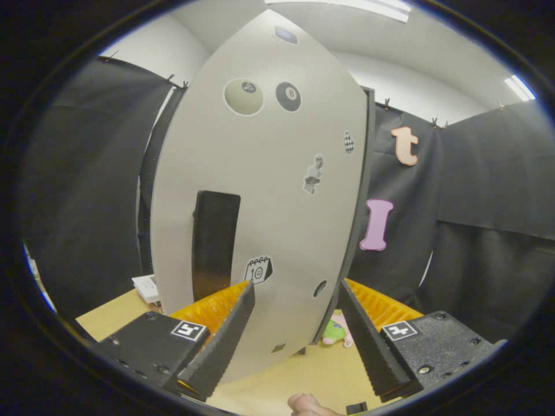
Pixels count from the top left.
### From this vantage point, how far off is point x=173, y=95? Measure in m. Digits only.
0.838

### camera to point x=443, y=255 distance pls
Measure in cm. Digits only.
66.9

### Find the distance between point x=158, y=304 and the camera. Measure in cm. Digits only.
53.0

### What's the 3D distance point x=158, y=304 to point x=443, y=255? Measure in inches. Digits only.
55.1

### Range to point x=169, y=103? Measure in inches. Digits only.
33.1

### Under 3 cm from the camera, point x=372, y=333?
Nope

